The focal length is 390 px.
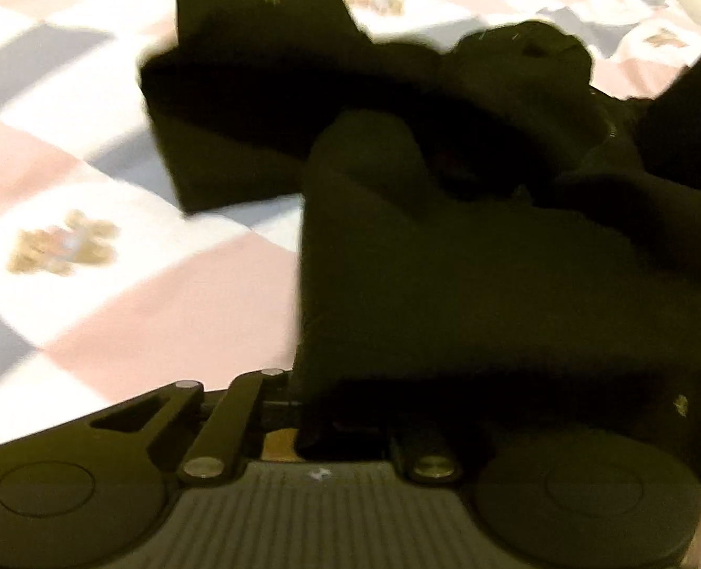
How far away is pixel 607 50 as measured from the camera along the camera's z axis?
0.398 meters

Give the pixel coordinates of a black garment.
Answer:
(433, 240)

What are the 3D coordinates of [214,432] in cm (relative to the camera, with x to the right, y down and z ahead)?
(-2.7, 3.1, 7.3)

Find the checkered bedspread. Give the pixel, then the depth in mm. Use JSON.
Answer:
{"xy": [65, 135], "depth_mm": 215}

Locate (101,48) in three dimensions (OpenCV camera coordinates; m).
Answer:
(-0.213, -0.203, 0.243)

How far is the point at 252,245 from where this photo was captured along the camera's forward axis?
20.9cm

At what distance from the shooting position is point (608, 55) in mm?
393

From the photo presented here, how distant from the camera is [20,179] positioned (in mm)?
197

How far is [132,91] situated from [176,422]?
26.6cm

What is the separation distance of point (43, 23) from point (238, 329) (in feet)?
1.296

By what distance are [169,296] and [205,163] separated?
0.079m

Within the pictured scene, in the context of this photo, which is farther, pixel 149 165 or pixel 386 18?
pixel 386 18

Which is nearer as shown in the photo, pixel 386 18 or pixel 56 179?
pixel 56 179

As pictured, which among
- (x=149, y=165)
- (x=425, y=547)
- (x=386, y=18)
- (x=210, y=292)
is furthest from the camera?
(x=386, y=18)

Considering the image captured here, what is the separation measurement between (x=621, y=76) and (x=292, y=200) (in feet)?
1.564

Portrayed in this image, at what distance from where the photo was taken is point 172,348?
174mm

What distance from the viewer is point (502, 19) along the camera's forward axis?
36.2 centimetres

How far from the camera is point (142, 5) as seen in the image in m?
0.269

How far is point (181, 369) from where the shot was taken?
171 millimetres
